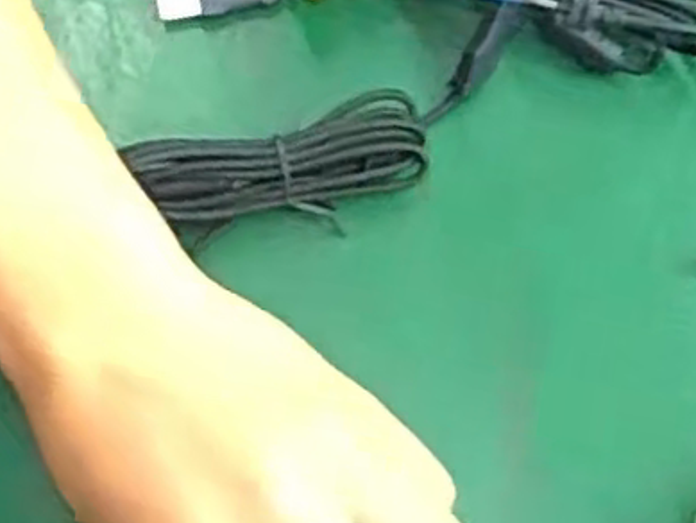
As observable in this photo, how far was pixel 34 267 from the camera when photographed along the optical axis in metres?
0.29

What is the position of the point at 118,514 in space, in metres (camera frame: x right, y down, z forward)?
(-0.055, 0.061, 0.286)

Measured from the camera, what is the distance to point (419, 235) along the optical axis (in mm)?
376

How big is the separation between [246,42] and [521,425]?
0.15 meters

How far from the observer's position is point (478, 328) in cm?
37.0

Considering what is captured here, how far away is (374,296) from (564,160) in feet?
0.25

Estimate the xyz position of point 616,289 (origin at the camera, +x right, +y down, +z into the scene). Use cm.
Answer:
(8.4, 0.9, 37.7)

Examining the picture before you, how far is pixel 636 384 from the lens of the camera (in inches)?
14.50

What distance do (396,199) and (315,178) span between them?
1.16 inches

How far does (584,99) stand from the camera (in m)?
0.39

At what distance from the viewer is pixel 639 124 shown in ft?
1.28

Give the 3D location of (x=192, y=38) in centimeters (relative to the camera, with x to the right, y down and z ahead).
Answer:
(-5.1, -7.3, 38.6)

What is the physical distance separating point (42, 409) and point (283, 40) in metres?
0.15

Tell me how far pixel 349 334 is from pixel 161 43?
0.371ft

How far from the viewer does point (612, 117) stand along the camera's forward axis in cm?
39.0

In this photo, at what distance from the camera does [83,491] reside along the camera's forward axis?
295 millimetres

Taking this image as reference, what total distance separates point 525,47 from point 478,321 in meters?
0.09

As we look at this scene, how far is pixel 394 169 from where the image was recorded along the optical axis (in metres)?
0.37
